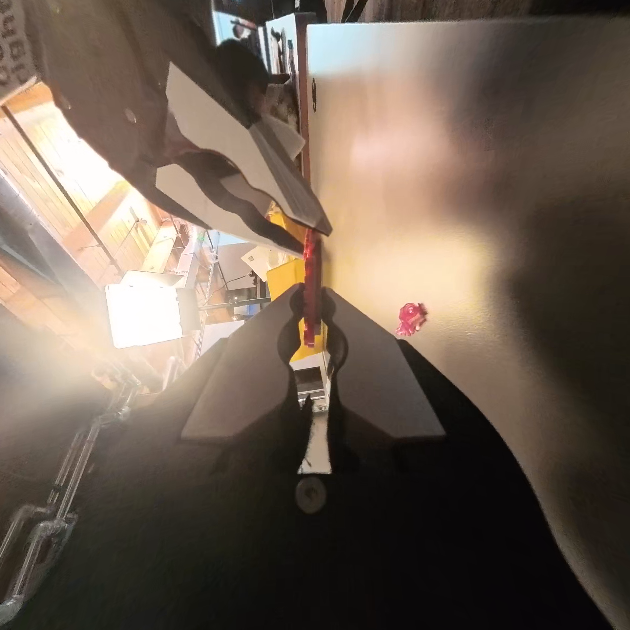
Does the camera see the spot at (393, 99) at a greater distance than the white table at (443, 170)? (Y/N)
Y.
